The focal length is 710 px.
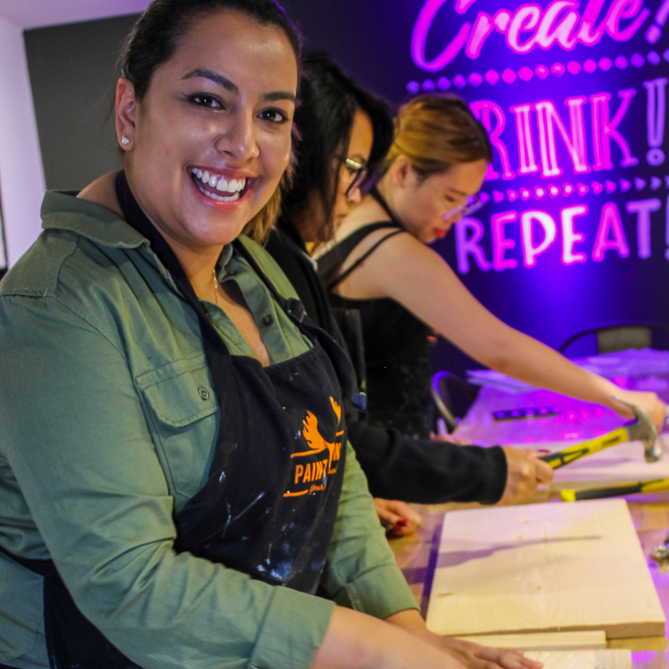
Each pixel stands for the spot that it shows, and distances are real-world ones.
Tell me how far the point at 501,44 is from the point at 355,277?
600mm

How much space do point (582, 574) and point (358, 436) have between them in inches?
15.7

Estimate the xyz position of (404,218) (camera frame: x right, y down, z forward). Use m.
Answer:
(0.16, -0.26, 1.57)

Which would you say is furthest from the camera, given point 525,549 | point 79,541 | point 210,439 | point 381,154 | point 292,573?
point 381,154

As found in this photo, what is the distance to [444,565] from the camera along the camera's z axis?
3.74 feet

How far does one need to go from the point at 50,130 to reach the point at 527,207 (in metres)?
1.02

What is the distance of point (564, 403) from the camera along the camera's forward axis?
5.67 feet

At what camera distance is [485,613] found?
38.9 inches

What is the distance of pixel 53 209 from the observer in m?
0.73

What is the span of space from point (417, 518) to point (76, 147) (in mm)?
948

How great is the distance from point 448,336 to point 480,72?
59 centimetres

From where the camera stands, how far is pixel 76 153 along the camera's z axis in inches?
53.1

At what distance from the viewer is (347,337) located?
1.45 metres

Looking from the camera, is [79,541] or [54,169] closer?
[79,541]

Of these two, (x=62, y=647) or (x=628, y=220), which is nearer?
(x=62, y=647)

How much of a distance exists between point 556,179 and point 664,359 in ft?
1.68

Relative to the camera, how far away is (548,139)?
1565 millimetres

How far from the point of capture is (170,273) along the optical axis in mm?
757

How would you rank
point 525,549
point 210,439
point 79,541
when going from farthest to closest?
point 525,549
point 210,439
point 79,541

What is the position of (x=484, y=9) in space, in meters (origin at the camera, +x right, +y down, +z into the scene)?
(0.32, -0.70, 1.53)

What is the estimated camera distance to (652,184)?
157 centimetres

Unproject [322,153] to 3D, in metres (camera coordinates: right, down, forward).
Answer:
(-0.02, -0.32, 1.25)

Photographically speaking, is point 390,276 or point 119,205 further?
point 390,276
